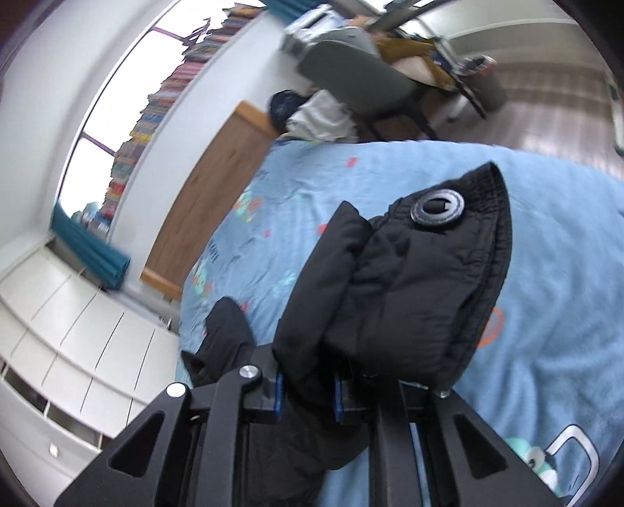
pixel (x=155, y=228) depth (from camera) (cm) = 153.4
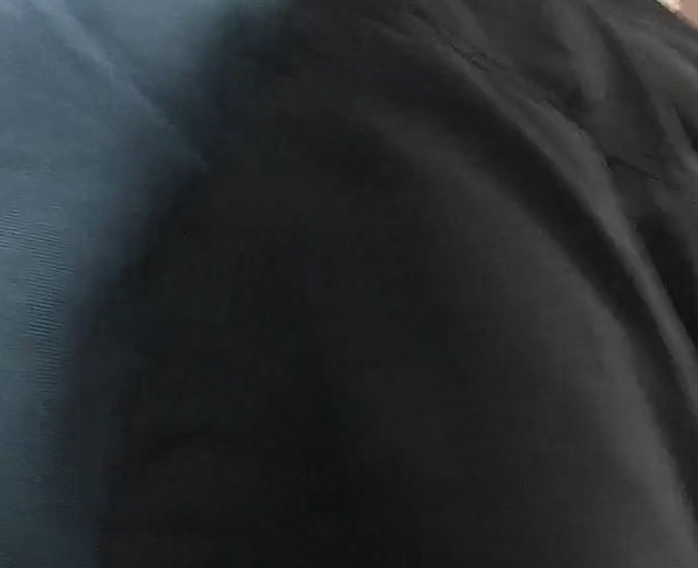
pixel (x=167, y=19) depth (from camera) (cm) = 13.8
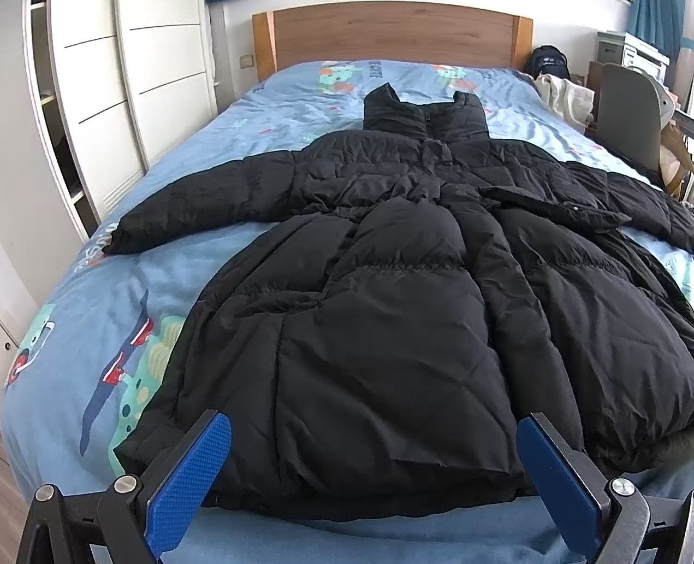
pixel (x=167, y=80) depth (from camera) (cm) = 117.3
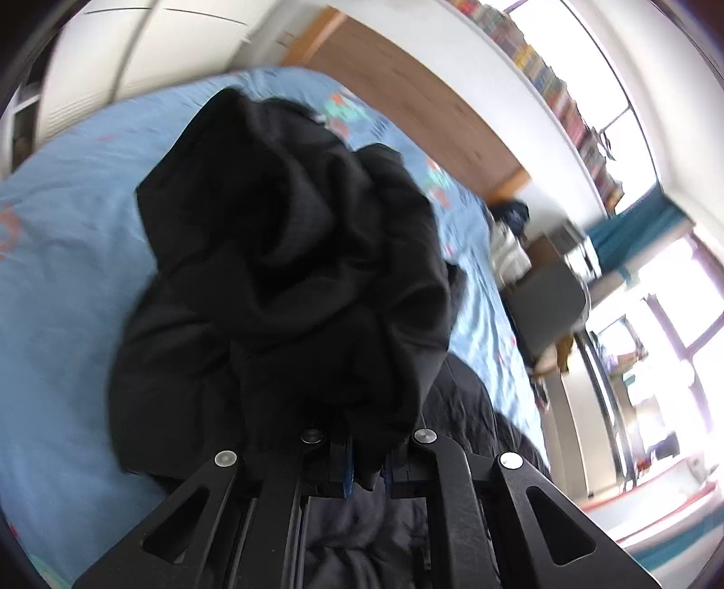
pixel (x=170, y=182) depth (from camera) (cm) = 6.6
